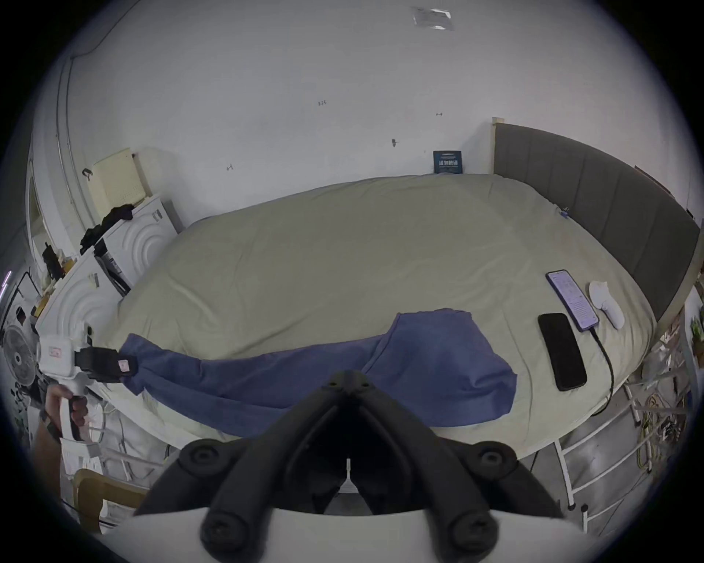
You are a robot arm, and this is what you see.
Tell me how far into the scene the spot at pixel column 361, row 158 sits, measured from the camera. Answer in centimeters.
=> 100.8 cm
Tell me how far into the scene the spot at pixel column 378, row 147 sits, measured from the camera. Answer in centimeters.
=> 96.5 cm
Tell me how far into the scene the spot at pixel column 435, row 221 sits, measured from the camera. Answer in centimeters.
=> 55.6 cm
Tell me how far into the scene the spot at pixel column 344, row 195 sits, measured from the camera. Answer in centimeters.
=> 85.4 cm
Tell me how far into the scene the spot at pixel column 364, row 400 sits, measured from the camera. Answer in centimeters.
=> 7.0 cm
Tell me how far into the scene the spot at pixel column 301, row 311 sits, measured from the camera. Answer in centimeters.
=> 38.9 cm
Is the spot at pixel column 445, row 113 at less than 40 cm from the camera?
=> no
